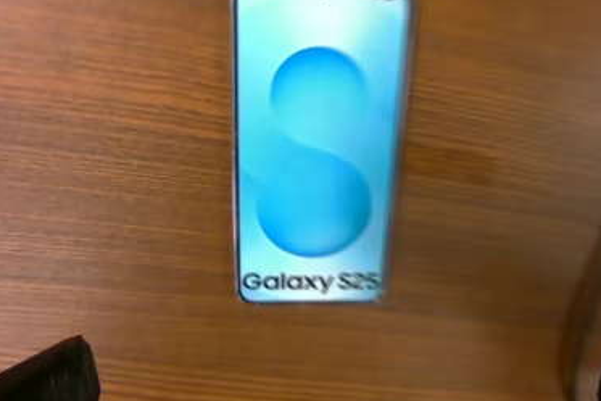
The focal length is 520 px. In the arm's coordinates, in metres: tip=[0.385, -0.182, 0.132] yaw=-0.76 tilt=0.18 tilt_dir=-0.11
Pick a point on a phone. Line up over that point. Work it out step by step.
Phone: at (321, 29)
Spot straight below the gripper: (308, 154)
Error right in the image ~ 0.006 m
Error up in the image ~ 0.051 m
Image right, in the arm's axes = (cos(yaw), sin(yaw)) = (cos(-0.76), sin(-0.76)) = (0.725, -0.689)
Image up, in the arm's axes = (-sin(yaw), cos(yaw)) = (0.689, 0.725)
Move = error right * image right + error up * image up = 0.006 * (0.725, -0.689) + 0.051 * (0.689, 0.725) = (0.039, 0.033) m
Goal = tip + move = (0.385, -0.182) + (0.039, 0.033) = (0.424, -0.149) m
Length of the move = sqrt(0.039**2 + 0.033**2) = 0.051 m
Already lined up (within 0.02 m)? 0.051 >= 0.02, so no
